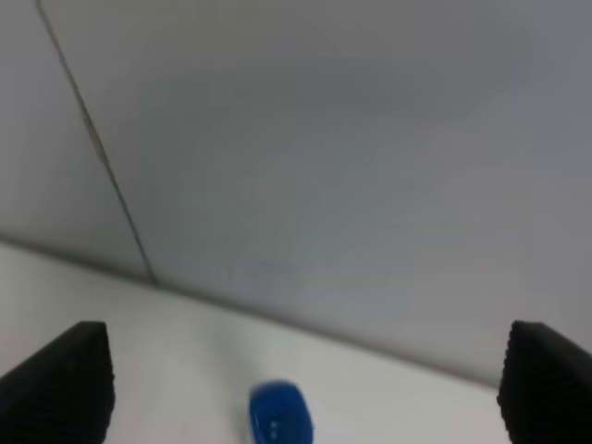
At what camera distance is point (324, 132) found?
28.1 centimetres

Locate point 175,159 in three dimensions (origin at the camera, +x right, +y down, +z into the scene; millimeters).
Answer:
(-72, -37, 330)

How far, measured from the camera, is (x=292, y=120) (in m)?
0.278

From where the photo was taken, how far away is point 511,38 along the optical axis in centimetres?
21.5

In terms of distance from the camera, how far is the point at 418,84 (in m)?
0.242

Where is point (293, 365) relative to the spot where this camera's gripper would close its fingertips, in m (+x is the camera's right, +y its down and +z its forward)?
(-0.006, 0.088, 0.345)

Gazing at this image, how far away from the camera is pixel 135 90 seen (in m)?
0.288

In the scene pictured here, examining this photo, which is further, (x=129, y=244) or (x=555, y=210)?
(x=129, y=244)

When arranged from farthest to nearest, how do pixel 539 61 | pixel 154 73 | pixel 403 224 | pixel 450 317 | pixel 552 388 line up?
1. pixel 450 317
2. pixel 403 224
3. pixel 154 73
4. pixel 539 61
5. pixel 552 388

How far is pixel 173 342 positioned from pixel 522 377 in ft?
1.289

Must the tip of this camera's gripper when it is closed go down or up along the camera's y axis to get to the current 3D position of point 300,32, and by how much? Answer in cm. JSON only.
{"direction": "up", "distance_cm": 10.9}

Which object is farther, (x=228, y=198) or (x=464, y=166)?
(x=228, y=198)

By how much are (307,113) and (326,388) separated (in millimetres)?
267

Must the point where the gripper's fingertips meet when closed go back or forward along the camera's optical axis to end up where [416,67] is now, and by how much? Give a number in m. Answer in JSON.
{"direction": "forward", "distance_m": 0.115}

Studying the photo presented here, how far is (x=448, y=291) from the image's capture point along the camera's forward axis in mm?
384

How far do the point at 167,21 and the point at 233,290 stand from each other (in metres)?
0.265

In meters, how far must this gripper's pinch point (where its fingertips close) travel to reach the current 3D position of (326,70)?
0.160

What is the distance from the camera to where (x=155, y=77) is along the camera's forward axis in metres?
0.277

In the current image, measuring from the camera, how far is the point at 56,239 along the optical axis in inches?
18.10

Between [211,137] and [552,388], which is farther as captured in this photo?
[211,137]

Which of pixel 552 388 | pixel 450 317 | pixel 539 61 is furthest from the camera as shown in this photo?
pixel 450 317

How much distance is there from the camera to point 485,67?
22.8cm

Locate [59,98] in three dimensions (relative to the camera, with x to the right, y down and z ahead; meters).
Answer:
(-0.127, -0.067, 0.304)

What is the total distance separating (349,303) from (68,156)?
8.92 inches

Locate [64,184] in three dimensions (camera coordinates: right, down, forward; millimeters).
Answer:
(-157, -26, 382)

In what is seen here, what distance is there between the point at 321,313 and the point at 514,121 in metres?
0.258

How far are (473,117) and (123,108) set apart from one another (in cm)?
17.9
